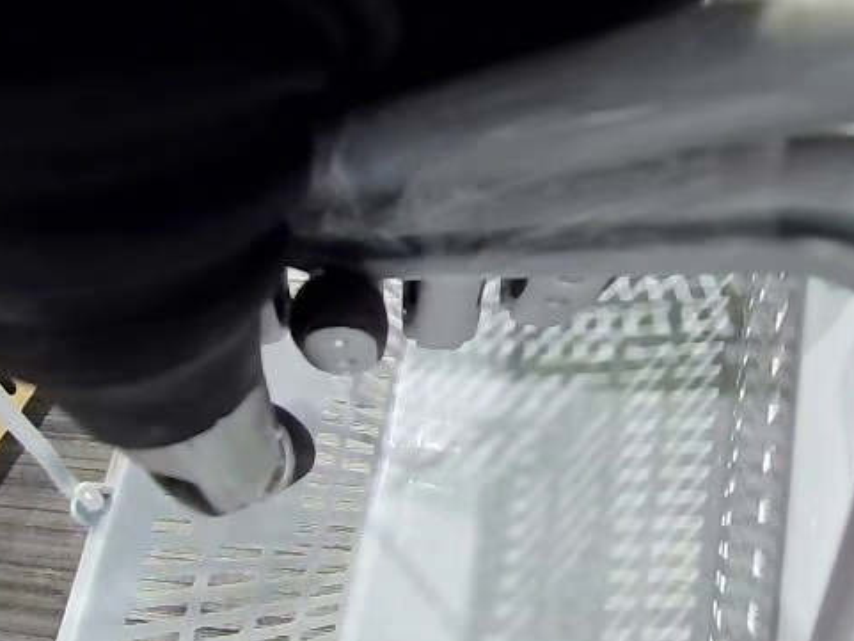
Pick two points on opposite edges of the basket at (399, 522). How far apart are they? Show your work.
Physical span ≈ 22.8 cm
Edges: (94, 522), (783, 522)
Span in the image = 783 - 94 = 689 px
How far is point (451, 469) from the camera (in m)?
0.368
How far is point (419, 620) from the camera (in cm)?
34.9
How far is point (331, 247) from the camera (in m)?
0.083
